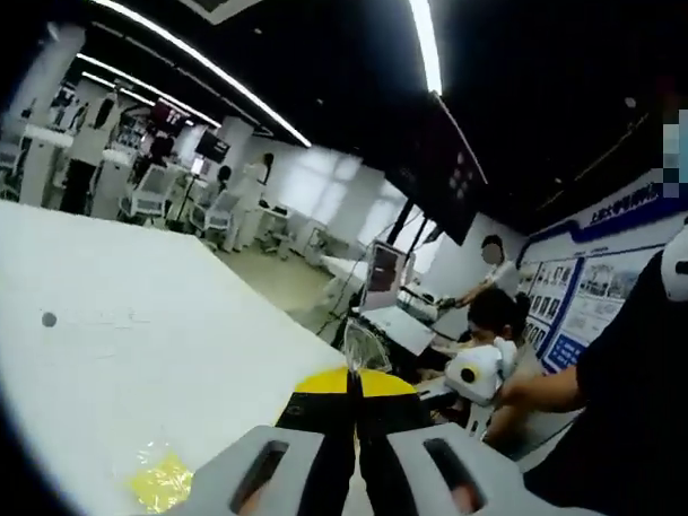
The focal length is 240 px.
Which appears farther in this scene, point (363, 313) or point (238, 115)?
point (238, 115)

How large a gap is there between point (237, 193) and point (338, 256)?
249.7 centimetres

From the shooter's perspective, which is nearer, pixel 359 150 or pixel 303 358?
pixel 303 358

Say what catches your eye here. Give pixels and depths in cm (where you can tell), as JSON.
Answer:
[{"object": "table", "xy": [157, 335], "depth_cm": 35.0}, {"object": "wrapped block", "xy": [160, 481]}]

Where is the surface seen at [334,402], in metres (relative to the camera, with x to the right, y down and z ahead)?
(-0.004, 0.053, 0.077)

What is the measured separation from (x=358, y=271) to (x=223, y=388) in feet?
6.702

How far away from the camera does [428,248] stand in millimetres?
4376

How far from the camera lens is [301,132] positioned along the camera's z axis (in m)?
4.909

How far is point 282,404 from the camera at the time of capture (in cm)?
37.7

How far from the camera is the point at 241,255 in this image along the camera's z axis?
3529mm

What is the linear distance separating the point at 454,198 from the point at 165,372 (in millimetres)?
1004

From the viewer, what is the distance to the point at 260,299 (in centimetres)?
76.8

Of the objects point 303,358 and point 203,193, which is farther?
point 203,193

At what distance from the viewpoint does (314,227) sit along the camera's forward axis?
494.0 cm

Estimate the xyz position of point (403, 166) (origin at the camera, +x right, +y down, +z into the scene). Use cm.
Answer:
(16.7, -25.9, 62.6)

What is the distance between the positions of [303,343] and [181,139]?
7.114 metres

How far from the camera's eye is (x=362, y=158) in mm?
4939

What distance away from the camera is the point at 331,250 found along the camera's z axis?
15.855ft
